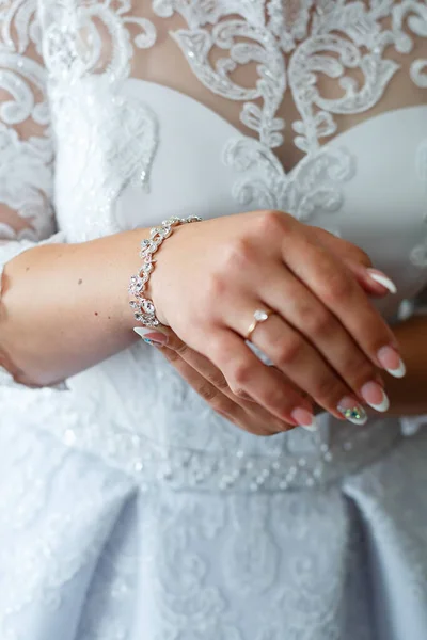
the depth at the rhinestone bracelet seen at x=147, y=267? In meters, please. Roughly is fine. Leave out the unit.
0.51
